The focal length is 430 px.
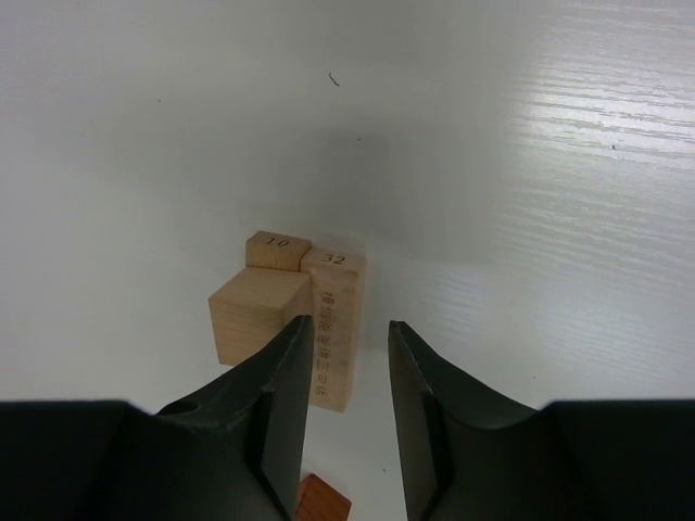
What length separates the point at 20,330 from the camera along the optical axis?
0.259 m

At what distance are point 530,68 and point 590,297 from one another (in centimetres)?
8.7

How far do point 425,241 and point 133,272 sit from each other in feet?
0.489

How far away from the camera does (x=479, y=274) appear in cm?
17.0

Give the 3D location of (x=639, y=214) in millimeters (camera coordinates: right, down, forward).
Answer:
(99, -18, 147)

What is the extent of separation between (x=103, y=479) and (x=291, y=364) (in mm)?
68

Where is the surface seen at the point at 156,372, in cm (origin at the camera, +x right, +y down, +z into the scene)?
(-11.3, 6.1, 24.2)

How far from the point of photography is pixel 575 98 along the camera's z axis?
139 mm

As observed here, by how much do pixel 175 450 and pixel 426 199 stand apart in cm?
13.6

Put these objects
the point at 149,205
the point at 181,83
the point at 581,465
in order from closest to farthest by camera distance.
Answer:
the point at 581,465
the point at 181,83
the point at 149,205

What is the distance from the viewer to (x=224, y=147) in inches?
6.97

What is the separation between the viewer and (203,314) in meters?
0.215

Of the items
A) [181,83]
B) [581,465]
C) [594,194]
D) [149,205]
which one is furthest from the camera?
[149,205]

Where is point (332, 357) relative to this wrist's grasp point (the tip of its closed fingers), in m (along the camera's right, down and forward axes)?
(-0.007, 0.019, 0.040)

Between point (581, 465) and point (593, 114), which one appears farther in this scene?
point (593, 114)

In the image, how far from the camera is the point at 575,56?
134 millimetres

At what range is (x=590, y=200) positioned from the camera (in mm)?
149

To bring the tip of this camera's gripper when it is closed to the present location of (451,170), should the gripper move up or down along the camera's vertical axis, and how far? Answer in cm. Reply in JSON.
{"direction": "up", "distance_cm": 5.7}

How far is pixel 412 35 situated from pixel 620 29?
0.209 ft

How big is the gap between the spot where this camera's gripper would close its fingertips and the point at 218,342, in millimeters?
51

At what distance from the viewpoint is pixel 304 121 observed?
0.164m

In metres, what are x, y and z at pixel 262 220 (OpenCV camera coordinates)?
(-0.040, -0.019, 0.186)

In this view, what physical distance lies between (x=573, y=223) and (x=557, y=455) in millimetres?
139

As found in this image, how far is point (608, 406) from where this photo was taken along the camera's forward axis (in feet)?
0.111

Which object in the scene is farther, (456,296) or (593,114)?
(456,296)

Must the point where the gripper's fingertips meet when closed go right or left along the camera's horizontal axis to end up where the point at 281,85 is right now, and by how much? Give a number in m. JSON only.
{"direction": "left", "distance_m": 0.025}
